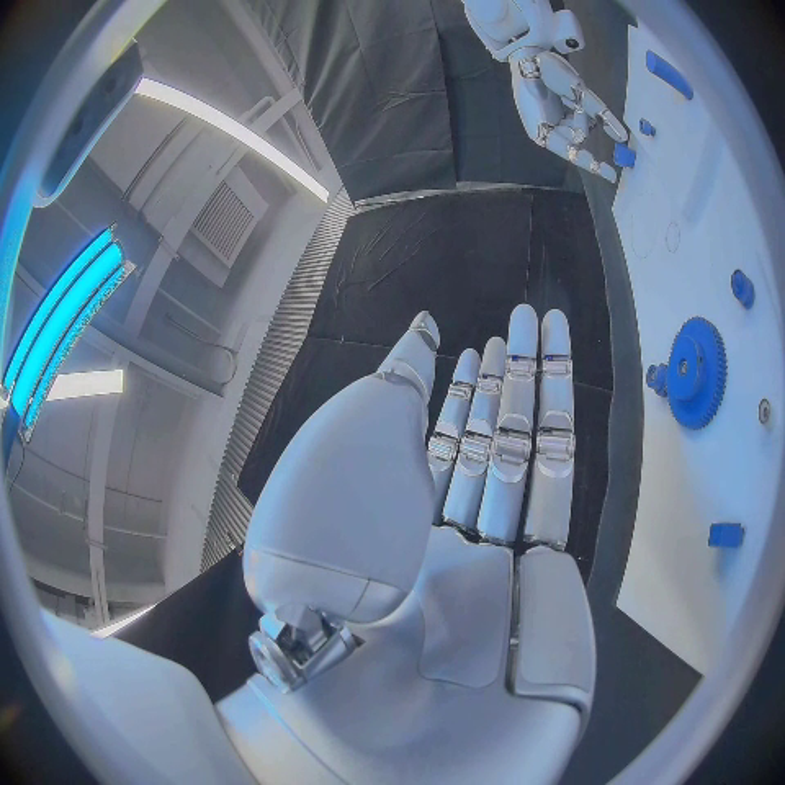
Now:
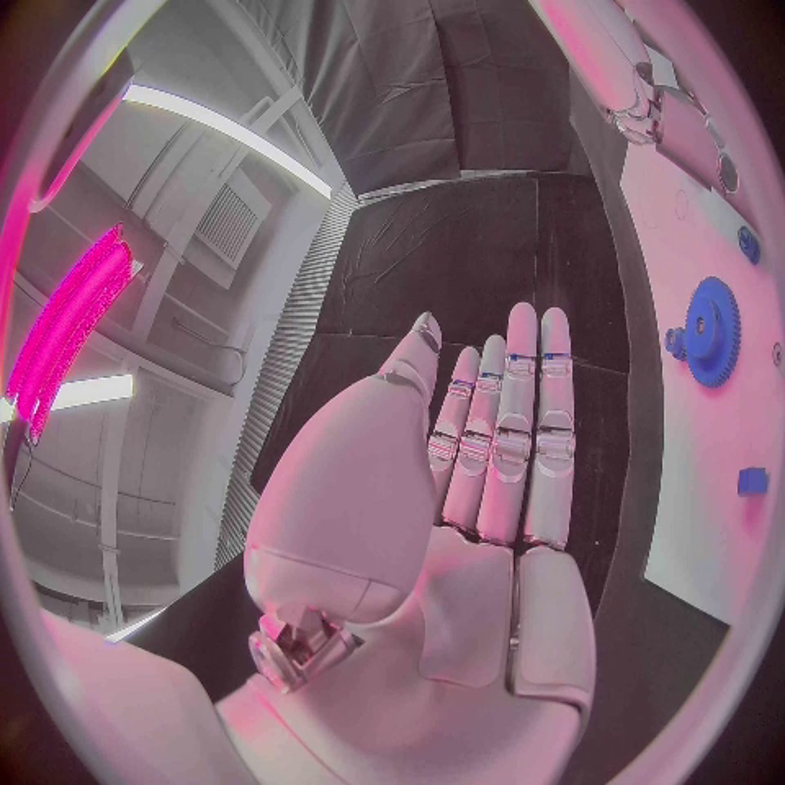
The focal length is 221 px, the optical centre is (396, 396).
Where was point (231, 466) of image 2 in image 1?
[219, 467]
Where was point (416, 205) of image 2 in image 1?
[411, 214]
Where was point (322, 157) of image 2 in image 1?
[321, 161]
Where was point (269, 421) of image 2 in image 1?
[257, 423]
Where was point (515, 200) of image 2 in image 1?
[510, 215]
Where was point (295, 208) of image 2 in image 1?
[292, 209]
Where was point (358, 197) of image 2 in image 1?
[355, 203]
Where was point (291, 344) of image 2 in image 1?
[283, 347]
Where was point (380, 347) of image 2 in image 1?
[370, 355]
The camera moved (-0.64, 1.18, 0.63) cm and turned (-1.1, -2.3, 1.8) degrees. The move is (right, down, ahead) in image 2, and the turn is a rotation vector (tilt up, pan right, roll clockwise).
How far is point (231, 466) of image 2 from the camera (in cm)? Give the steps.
In image 1: (219, 467)
Lens distortion: too large to triangulate
Depth ≈ 121.5 cm
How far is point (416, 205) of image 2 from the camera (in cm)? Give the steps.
In image 1: (411, 214)
Lens distortion: too large to triangulate
Depth ≈ 100.9 cm
